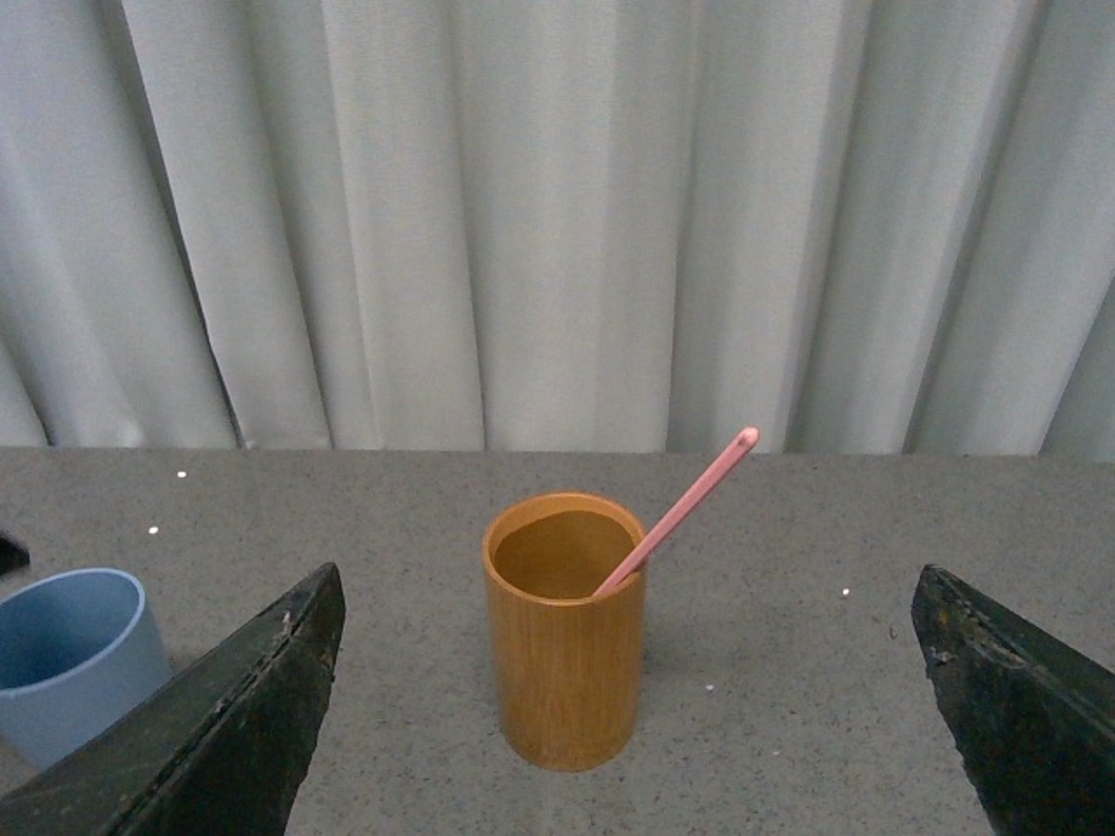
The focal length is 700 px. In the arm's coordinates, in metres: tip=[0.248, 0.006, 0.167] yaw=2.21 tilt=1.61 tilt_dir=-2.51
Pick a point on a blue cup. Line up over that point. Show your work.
Blue cup: at (60, 697)
Where the gripper would land: below the image
Error right in the image ≈ -0.234 m
Error up in the image ≈ 0.136 m
Image right, in the arm's axes = (cos(yaw), sin(yaw)) = (cos(2.21), sin(2.21)) = (-0.597, 0.803)
Image up, in the arm's axes = (-sin(yaw), cos(yaw)) = (-0.803, -0.597)
Move = error right × image right + error up × image up = -0.234 × (-0.597, 0.803) + 0.136 × (-0.803, -0.597) = (0.030, -0.269) m
New position = tip + move = (0.248, 0.006) + (0.030, -0.269) = (0.278, -0.263) m
Distance to move = √(0.030² + (-0.269)²) = 0.271 m
Lined up already (within 0.02 m)? 0.271 ≥ 0.02, so no
